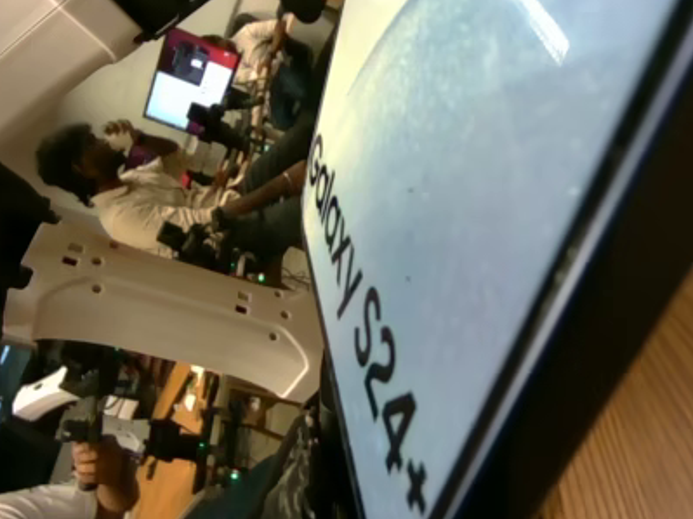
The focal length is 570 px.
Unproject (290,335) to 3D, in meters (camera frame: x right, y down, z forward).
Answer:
(-0.035, 0.049, 0.363)

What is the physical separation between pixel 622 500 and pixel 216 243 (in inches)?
71.81

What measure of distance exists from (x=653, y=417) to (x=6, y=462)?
14.779ft

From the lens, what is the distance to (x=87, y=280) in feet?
1.06

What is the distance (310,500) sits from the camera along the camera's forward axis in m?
0.07

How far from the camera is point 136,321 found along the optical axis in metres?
0.34

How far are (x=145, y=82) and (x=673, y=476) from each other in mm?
3335

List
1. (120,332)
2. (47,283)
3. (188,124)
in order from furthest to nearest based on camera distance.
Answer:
(188,124) → (120,332) → (47,283)

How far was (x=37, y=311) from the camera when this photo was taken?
0.32m

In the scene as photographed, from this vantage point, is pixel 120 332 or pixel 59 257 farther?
pixel 120 332

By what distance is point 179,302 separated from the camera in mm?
342

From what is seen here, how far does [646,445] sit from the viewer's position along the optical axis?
1.118 feet

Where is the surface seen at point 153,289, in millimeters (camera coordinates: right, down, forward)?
(-115, 17, 338)

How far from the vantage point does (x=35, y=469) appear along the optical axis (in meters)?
3.91

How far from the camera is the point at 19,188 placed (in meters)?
0.32

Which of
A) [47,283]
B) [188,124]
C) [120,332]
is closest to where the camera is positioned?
[47,283]

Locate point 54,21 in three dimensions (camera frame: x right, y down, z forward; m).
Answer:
(-0.110, -0.089, 0.209)

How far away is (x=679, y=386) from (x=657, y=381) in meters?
0.02

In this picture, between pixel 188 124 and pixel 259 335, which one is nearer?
pixel 259 335

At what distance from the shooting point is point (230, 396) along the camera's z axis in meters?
1.63

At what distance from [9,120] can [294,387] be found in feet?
0.74

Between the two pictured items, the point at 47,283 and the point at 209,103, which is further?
the point at 209,103

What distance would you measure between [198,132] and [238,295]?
280.3cm
